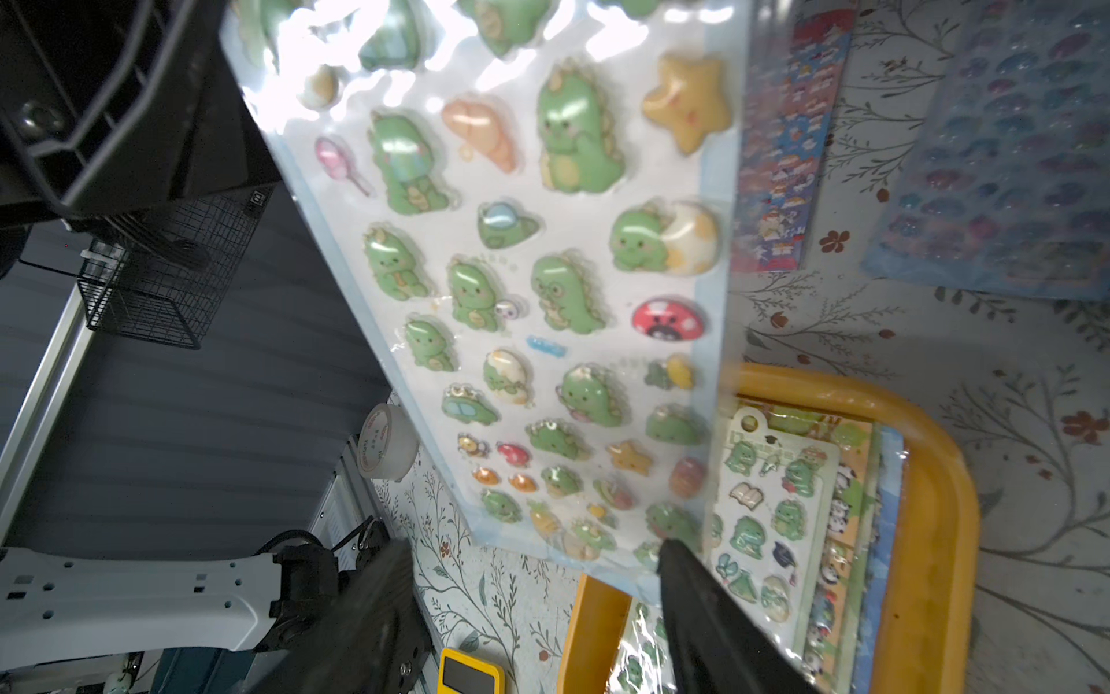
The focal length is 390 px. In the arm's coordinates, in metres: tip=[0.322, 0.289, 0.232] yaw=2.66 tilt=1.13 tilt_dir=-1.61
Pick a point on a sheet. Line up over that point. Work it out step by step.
Sheet: at (527, 241)
Going straight down, the gripper lands at: (629, 564)
Error right in the picture ≈ 0.030 m (as if seen from straight overhead; perspective puts the point's pixel left of the landing spot)
Error up in the picture ≈ 0.052 m
Picture right, in the arm's axes = (cos(yaw), sin(yaw)) = (cos(2.66), sin(2.66)) = (-0.886, 0.463)
Picture up, in the arm's axes = (-sin(yaw), cos(yaw)) = (-0.463, -0.886)
Move = error right × picture right + error up × picture up = 0.030 × (-0.886, 0.463) + 0.052 × (-0.463, -0.886) = (-0.051, -0.032) m
New position = tip + move = (0.322, 0.289) + (-0.051, -0.032) = (0.271, 0.257) m
Length of the move = √((-0.051)² + (-0.032)²) = 0.060 m
Already lined up (within 0.02 m)? 0.060 ≥ 0.02, so no
